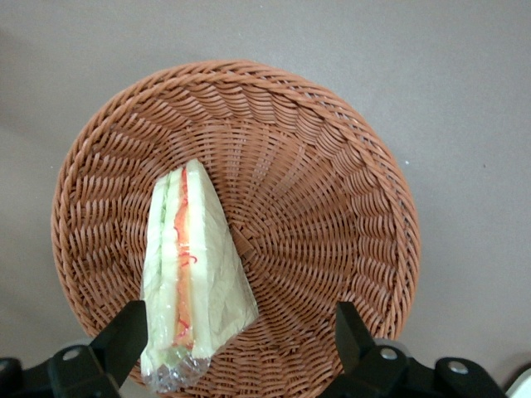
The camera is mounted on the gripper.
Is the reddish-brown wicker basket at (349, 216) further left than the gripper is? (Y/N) N.
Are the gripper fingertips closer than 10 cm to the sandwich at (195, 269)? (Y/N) Y.
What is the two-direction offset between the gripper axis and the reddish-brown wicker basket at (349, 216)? Right by 3.3 in, then up by 0.9 in.
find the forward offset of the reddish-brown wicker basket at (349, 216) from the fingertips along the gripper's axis 4.5 in.
